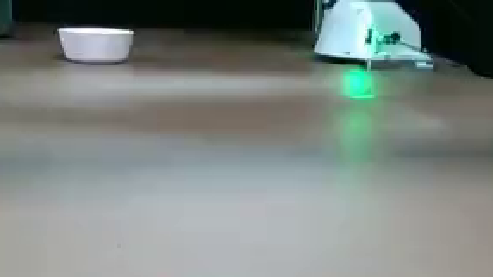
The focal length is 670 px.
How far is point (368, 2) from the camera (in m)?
1.201
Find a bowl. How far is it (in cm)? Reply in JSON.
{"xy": [85, 43], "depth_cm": 104.1}
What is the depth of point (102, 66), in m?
1.015
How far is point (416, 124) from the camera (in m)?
0.722
